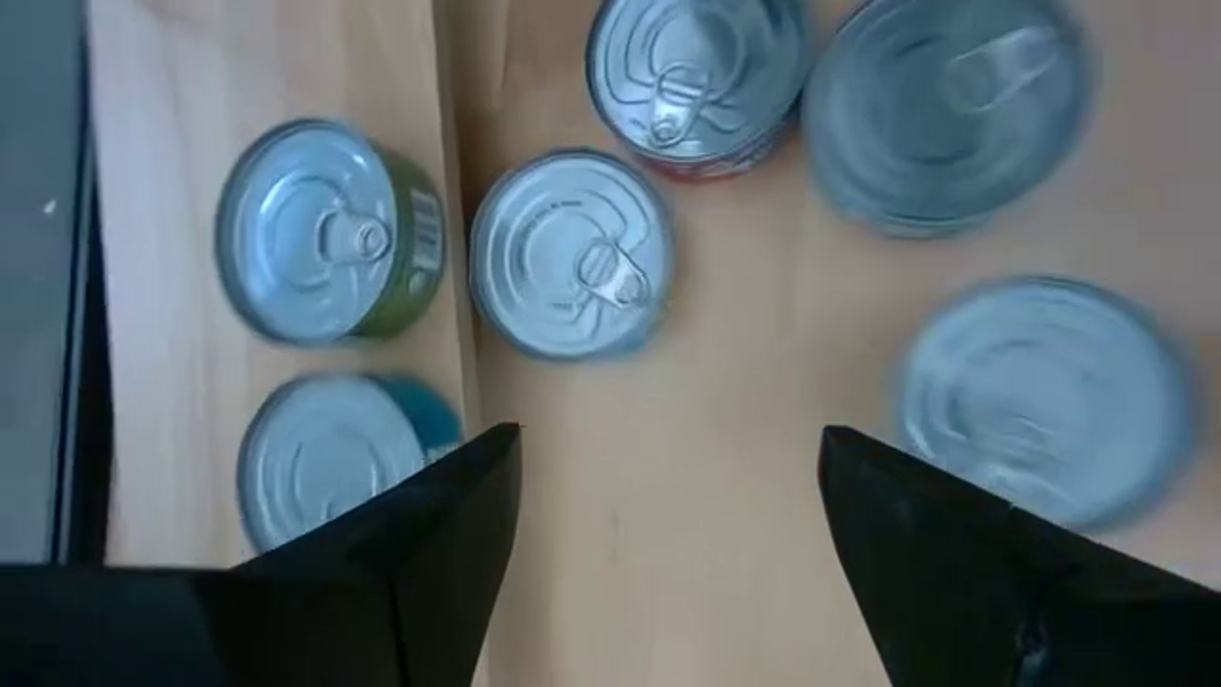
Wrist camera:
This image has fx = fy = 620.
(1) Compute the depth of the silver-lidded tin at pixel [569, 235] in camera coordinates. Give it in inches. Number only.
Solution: 9.8
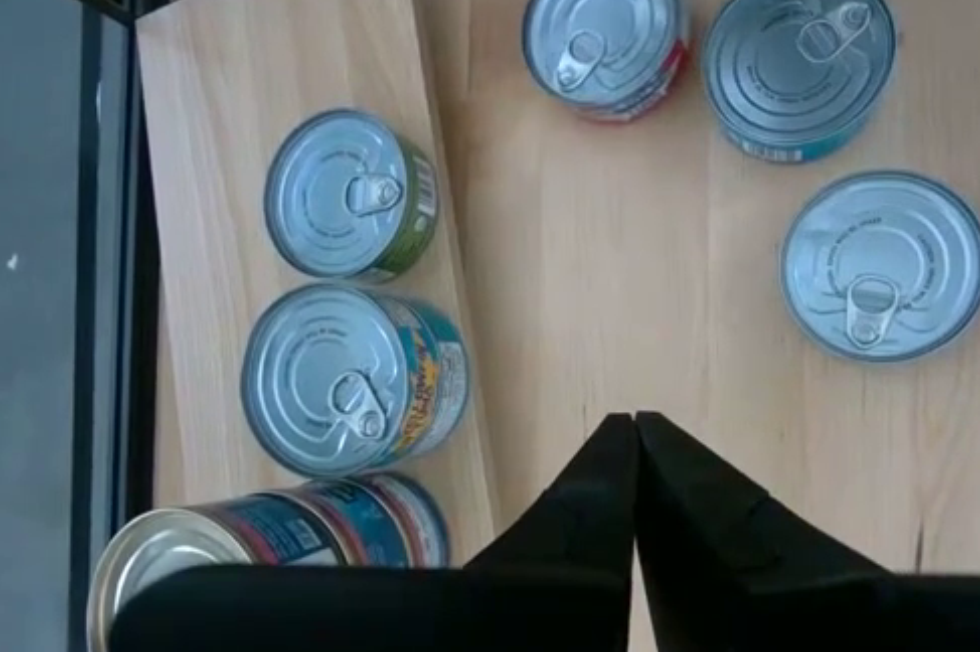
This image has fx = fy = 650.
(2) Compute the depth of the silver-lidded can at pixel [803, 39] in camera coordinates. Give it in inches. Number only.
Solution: 11.9
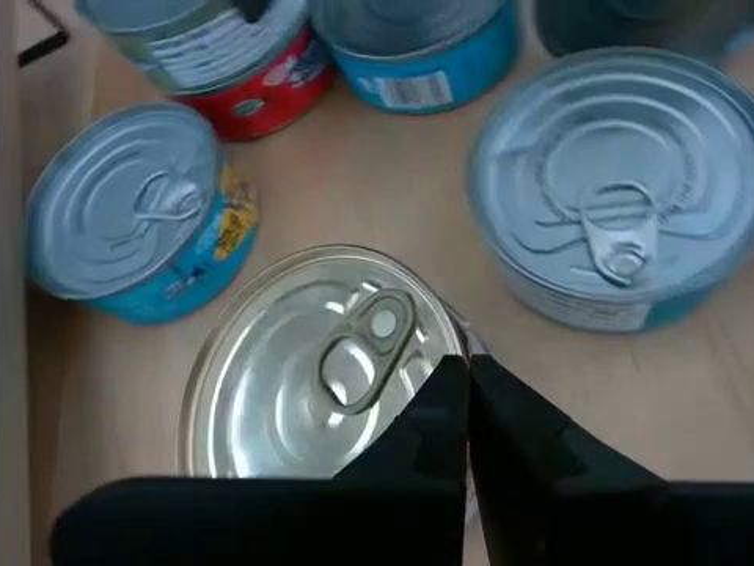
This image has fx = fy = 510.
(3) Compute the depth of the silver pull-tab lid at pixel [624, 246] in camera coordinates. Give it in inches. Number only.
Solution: 5.5
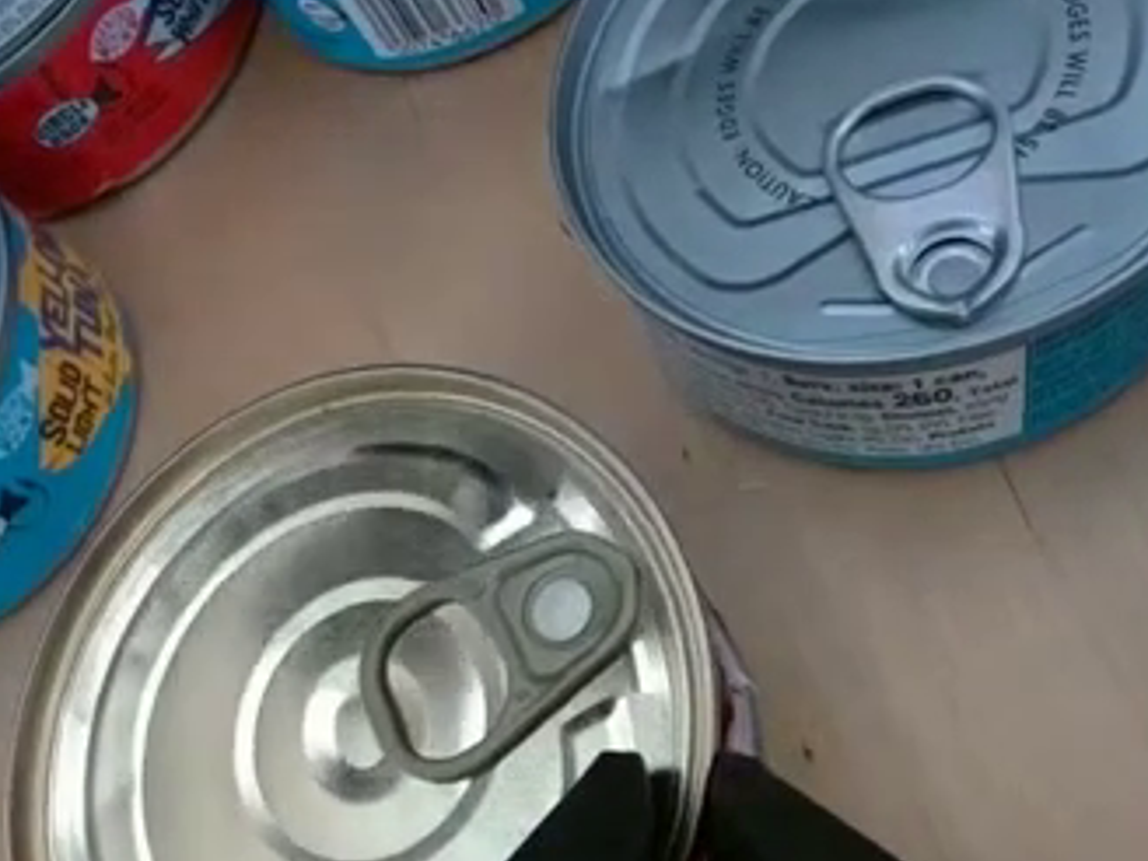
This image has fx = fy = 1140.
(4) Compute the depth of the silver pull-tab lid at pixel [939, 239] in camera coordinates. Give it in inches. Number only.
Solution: 5.0
